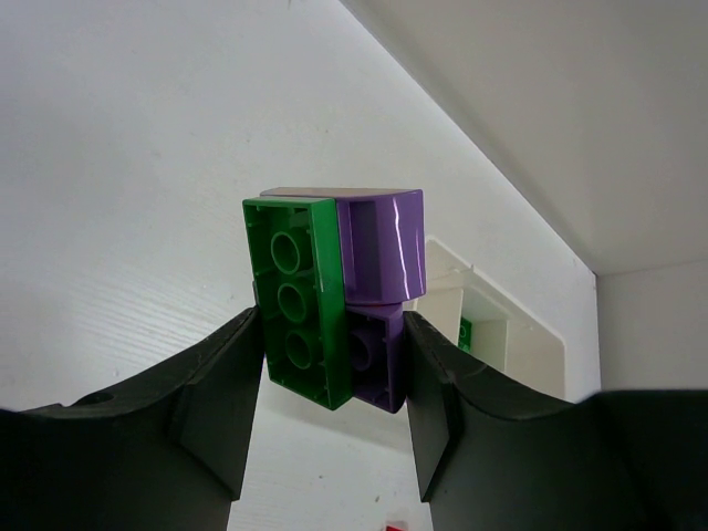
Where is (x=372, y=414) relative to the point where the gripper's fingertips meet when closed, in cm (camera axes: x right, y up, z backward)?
(2.1, -11.6, -25.1)

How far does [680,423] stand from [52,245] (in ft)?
0.989

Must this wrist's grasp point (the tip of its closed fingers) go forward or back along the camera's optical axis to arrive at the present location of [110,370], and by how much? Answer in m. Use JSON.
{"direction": "forward", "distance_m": 0.111}

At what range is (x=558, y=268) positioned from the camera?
0.768 m

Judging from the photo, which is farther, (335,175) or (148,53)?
(335,175)

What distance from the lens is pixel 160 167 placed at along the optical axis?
0.306 meters

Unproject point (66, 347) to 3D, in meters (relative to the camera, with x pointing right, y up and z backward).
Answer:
(-0.168, -0.044, -0.248)

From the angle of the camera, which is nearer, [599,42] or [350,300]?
[350,300]

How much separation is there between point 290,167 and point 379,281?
291mm

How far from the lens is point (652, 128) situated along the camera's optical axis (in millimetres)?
574

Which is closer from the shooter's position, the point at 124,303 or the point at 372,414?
the point at 124,303

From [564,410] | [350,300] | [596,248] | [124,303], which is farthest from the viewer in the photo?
[596,248]

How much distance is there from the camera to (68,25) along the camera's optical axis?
0.923ft

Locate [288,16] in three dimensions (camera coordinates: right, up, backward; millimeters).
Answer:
(-67, 252, -423)

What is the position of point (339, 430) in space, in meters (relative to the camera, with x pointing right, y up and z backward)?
(-0.015, -0.137, -0.371)

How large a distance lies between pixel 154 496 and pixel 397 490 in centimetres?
38.3

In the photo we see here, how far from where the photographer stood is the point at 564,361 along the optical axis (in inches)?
19.28

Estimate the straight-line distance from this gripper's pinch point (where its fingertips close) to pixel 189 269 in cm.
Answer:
19.5

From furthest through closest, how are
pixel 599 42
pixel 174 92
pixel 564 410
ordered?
pixel 599 42 > pixel 174 92 > pixel 564 410

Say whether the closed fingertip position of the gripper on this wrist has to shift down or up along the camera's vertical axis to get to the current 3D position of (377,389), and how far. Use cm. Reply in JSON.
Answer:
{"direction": "down", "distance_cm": 2.0}

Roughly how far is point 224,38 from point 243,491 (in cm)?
36.1

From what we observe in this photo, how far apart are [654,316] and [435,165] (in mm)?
599

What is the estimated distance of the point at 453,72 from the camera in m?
0.565

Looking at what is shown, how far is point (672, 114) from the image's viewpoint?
1.800 feet

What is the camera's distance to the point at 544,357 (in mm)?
503

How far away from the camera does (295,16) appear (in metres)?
0.430

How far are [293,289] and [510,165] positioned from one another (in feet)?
2.108
